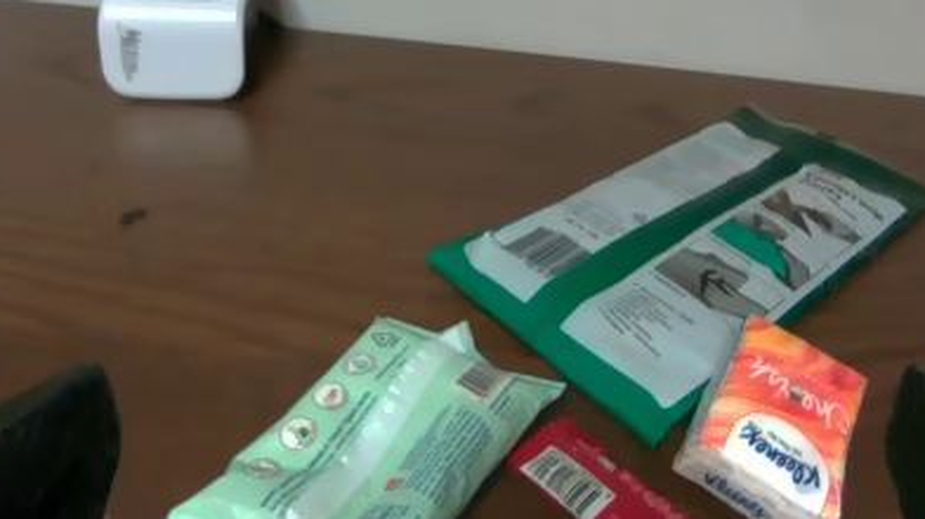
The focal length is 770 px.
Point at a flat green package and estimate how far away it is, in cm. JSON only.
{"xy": [690, 265], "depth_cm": 37.2}
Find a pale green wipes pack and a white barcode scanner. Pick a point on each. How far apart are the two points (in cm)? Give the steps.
Pale green wipes pack: at (371, 451), depth ≈ 26.2 cm
White barcode scanner: at (175, 8), depth ≈ 47.9 cm
Offset across the image ≈ 25.0 cm
Depth offset = 47.9 − 26.2 = 21.7 cm
Total distance = √(offset across the image² + depth offset²) = √(25.0² + 21.7²) = 33.1 cm
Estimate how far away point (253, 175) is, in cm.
43.6
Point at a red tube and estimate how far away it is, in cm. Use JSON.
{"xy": [631, 513], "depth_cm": 26.7}
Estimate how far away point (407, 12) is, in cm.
61.5
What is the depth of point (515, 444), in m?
0.290
